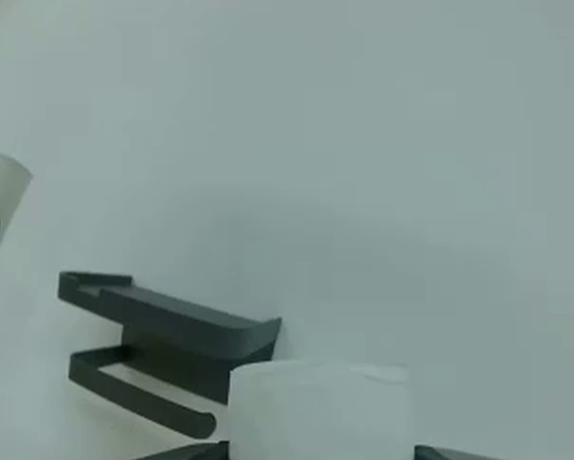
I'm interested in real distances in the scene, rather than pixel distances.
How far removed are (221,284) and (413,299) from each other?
0.573 feet

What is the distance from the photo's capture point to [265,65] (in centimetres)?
31.5

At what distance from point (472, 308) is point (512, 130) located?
18.4 centimetres

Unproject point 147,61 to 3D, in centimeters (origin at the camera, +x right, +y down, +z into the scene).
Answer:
(-19.1, -23.3, 37.3)

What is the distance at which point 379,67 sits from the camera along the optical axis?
282 mm

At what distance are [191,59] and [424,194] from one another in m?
0.319

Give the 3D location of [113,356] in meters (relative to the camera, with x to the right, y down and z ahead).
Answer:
(-0.181, 0.117, 0.255)

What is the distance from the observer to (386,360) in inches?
8.45

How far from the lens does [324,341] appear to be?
231 millimetres

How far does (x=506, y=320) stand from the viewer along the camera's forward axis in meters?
0.196

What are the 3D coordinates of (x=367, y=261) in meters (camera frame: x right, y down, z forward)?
(0.069, 0.025, 0.238)

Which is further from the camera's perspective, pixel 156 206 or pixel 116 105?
pixel 116 105

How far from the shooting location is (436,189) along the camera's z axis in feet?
0.783

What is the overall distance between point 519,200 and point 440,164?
0.272ft

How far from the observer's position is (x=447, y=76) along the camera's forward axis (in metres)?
0.263

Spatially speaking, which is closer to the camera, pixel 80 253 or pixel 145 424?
pixel 145 424

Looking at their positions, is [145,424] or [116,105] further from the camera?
[116,105]

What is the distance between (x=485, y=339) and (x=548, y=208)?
14.2 cm

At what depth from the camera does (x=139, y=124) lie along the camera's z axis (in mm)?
344

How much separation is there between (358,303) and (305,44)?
28.5 cm

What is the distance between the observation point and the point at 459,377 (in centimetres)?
19.5
